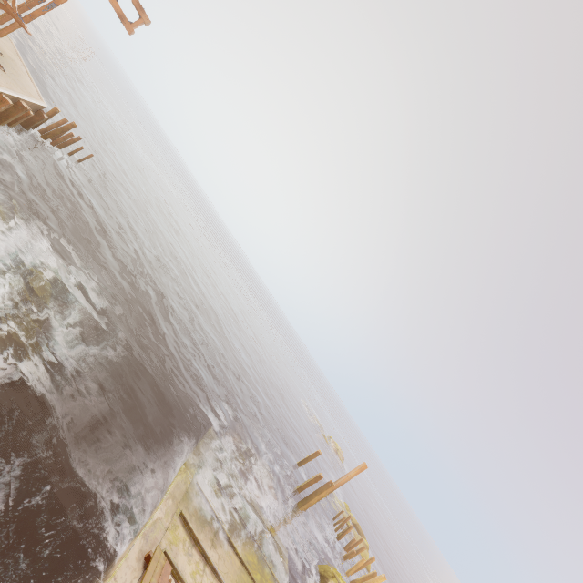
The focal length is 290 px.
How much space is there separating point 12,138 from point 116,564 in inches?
799

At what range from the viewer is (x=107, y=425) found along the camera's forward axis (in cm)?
976

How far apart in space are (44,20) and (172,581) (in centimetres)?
7938

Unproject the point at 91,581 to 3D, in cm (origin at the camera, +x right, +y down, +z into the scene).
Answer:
(-432, 628, 630)

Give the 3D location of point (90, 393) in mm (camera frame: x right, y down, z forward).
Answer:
(-6783, 3461, 9844)

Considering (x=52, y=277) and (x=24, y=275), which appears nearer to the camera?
(x=24, y=275)

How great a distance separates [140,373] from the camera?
1345cm

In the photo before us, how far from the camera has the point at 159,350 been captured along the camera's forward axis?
1655 cm

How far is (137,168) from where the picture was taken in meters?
46.4

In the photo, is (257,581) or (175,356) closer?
(257,581)

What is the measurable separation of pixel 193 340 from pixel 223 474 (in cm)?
1134

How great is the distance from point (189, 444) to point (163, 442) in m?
1.99

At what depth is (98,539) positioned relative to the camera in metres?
7.05

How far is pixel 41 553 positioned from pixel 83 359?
18.9ft

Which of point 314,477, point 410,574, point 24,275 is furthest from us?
point 410,574

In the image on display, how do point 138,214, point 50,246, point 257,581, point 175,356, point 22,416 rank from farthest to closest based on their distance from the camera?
1. point 138,214
2. point 175,356
3. point 50,246
4. point 257,581
5. point 22,416

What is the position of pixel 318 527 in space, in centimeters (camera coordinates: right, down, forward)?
(211, 1860, 2294)

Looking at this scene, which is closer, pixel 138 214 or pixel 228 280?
pixel 138 214

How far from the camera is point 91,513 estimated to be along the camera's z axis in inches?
292

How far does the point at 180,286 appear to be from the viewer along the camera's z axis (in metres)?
28.4

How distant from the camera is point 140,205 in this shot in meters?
33.4

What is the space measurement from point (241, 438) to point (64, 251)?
14.6 metres

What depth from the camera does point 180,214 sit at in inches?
2429
